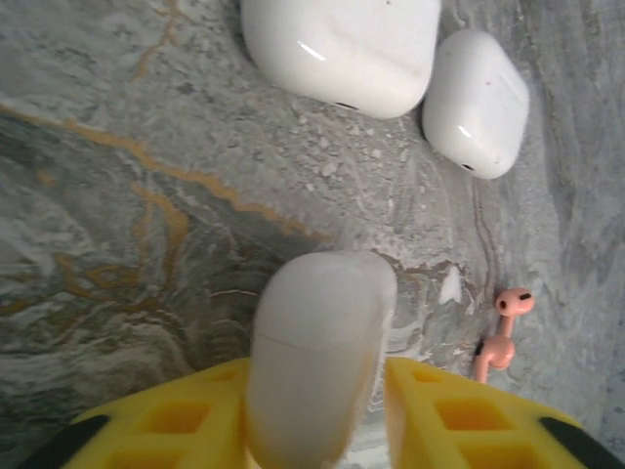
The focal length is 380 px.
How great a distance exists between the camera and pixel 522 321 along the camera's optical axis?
0.260 metres

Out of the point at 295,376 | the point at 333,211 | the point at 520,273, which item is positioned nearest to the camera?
the point at 295,376

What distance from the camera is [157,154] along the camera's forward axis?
76 millimetres

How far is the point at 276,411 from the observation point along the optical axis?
0.063 metres

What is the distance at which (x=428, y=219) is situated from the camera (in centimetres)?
15.3

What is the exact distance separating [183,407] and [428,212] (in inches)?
4.63

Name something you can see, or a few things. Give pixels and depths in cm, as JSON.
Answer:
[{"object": "closed white charging case", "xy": [317, 353], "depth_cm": 6.1}]

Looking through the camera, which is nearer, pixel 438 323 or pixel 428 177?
pixel 428 177

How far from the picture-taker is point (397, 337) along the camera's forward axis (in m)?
0.149

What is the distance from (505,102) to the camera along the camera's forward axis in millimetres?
141

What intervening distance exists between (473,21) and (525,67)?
67 mm

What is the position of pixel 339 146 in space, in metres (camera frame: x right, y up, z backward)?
(0.008, 0.026, -0.112)

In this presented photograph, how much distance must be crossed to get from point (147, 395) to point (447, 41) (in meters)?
0.138

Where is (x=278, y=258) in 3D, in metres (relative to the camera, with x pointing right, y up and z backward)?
(-0.008, -0.006, -0.102)

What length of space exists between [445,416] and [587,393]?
1.802ft

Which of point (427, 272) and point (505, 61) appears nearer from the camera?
point (505, 61)

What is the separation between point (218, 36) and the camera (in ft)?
0.269

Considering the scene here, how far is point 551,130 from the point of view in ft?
0.815
